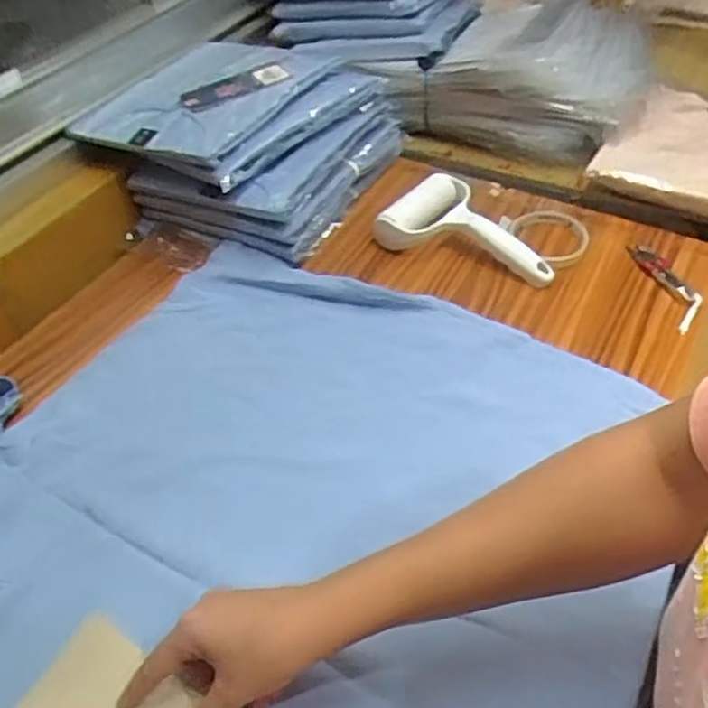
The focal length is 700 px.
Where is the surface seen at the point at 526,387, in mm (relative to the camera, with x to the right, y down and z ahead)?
(155, 31, 628)

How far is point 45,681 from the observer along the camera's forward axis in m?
0.449

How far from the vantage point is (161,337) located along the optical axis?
684 mm

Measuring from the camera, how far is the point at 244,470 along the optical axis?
1.875ft

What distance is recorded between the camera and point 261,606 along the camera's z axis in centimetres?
40.4

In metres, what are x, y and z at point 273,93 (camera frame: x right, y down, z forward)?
(-0.086, -0.278, 0.741)

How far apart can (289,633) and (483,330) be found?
0.370 m

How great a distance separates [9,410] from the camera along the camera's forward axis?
0.609 meters

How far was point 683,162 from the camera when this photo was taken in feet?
2.523

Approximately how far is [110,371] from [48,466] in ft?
0.364

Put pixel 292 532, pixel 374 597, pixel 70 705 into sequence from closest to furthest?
pixel 374 597 < pixel 70 705 < pixel 292 532

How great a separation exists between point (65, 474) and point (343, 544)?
23.6cm

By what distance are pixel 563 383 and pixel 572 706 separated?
0.275m

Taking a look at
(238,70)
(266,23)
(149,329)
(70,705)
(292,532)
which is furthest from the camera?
(266,23)

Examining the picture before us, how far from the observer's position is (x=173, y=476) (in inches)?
22.37

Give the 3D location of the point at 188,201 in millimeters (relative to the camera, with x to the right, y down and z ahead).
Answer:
(-179, -165, 752)

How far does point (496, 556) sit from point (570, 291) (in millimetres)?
411

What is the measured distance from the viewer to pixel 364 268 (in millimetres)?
749

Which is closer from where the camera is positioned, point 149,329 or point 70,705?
point 70,705

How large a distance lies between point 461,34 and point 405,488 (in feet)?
2.164

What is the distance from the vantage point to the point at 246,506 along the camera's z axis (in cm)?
55.0

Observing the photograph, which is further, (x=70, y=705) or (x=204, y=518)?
(x=204, y=518)

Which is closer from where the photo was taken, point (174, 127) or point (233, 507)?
point (233, 507)
